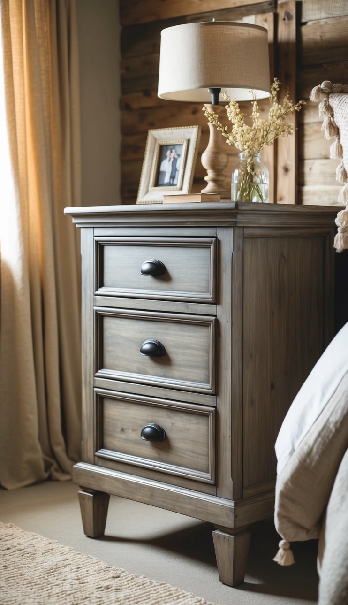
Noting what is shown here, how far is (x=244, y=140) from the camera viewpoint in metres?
2.04

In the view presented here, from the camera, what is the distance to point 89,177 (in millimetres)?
2918

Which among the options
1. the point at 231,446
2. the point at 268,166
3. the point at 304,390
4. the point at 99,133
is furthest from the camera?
the point at 99,133

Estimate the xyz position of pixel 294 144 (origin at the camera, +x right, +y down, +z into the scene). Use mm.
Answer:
(403, -528, 2363)

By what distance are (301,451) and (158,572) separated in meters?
0.71

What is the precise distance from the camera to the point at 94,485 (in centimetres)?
206

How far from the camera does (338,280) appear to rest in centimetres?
208

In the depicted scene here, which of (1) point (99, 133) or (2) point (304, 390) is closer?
(2) point (304, 390)

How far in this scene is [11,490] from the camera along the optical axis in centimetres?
255

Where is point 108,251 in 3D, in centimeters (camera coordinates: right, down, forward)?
(-19, -15, 202)

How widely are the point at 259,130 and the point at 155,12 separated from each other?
1044 mm

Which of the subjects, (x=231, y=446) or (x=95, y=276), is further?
(x=95, y=276)

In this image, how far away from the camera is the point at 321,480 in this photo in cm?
133

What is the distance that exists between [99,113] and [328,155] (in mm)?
1068

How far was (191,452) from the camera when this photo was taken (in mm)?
1803

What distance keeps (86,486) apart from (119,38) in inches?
74.2

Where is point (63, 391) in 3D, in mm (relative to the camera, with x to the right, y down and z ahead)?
(-433, 346, 2754)

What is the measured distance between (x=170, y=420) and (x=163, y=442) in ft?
0.21

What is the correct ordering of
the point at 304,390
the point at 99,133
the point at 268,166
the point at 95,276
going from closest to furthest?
the point at 304,390 < the point at 95,276 < the point at 268,166 < the point at 99,133

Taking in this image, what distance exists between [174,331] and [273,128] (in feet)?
2.40

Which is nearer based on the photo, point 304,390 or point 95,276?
point 304,390

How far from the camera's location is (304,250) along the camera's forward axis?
6.21 feet

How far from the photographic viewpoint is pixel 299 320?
1.88 metres
